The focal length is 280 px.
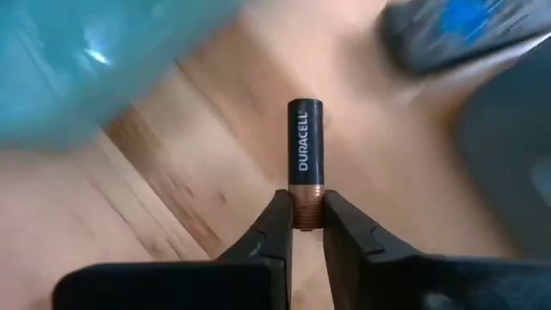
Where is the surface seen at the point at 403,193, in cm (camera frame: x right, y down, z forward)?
(6.2, 1.9, 14.2)

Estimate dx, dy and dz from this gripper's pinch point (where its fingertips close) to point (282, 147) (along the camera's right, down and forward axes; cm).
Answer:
(-1.0, -2.3, 2.4)

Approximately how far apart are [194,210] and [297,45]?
0.10 m

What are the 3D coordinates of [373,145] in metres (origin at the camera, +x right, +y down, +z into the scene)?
(0.047, -0.006, 0.142)

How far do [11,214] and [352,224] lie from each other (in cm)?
13.3

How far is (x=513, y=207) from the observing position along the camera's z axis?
5.56 inches

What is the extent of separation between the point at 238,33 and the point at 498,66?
0.15 m

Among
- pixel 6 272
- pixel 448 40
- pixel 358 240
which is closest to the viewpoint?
pixel 358 240

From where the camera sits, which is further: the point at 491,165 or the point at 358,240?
the point at 491,165

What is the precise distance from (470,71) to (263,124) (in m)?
0.12

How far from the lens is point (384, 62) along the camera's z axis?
0.15 m

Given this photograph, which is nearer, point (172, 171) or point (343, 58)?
point (172, 171)

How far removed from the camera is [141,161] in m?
0.12

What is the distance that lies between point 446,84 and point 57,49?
193 mm

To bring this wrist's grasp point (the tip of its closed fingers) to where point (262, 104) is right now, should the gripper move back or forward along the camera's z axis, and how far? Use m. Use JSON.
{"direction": "forward", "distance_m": 0.026}

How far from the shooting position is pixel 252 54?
13.7 cm

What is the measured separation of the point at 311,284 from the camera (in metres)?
0.13

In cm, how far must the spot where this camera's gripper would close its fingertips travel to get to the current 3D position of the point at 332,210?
2.4

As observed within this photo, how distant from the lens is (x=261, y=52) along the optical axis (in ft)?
0.45

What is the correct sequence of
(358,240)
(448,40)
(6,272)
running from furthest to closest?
(448,40), (6,272), (358,240)

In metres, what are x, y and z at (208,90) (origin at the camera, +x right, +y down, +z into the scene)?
(-0.034, -0.031, 0.131)

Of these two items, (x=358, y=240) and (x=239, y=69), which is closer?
(x=358, y=240)

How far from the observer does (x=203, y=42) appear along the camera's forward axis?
0.439ft

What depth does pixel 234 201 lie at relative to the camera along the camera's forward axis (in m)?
0.13

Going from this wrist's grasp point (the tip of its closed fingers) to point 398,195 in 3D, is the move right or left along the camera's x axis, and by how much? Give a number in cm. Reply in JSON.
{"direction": "right", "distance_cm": 4.9}

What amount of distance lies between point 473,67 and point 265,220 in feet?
0.51

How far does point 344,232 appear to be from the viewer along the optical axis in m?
0.07
